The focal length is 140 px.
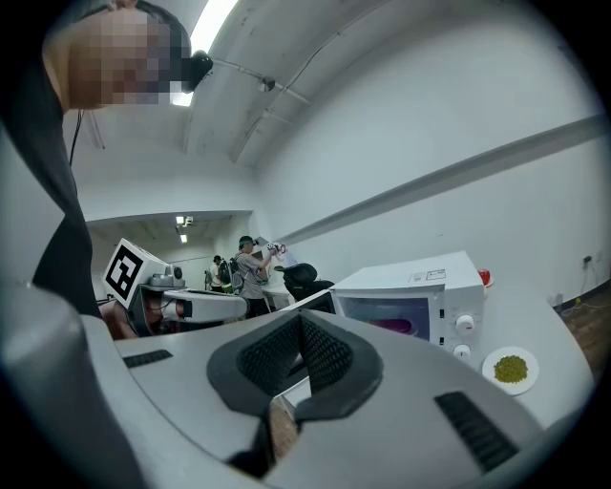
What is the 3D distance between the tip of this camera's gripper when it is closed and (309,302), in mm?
341

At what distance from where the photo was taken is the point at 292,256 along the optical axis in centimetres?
243.6

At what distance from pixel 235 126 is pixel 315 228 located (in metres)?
2.164

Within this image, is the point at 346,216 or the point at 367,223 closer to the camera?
the point at 367,223

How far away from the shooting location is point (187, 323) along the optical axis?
4.99 inches

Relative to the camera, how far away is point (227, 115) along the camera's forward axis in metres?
1.625

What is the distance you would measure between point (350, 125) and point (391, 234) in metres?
1.208

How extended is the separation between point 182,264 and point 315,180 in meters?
5.165

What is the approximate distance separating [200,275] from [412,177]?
583.4cm

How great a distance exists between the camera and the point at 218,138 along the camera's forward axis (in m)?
2.019

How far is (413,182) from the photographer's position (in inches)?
39.66

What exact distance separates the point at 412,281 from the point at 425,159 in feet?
3.817

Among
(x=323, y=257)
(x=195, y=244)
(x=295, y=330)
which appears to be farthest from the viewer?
(x=195, y=244)

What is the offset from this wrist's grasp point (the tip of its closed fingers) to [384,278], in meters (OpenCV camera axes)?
(0.260, 0.064, 0.303)

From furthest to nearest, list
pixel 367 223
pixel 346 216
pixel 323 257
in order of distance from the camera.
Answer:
pixel 323 257 → pixel 346 216 → pixel 367 223

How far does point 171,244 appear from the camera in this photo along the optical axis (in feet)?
12.980

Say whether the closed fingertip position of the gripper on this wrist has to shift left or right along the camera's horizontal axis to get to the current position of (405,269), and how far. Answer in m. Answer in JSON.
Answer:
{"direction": "right", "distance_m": 0.347}

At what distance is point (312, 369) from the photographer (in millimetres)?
80

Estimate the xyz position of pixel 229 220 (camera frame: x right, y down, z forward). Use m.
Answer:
(-2.265, -0.643, 4.124)

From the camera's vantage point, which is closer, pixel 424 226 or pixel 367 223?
pixel 424 226

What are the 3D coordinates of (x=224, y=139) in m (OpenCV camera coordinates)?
(-1.417, -1.828, 2.098)

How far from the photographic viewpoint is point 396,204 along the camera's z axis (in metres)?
1.193

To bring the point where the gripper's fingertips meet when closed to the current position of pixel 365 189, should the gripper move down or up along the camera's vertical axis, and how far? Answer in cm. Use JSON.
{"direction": "up", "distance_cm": 55.1}

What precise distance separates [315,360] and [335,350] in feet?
0.084

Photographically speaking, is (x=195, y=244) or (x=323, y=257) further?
(x=195, y=244)

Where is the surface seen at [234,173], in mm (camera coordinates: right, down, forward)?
(-1342, -1319, 2500)

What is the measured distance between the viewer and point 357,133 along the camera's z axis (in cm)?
121.0
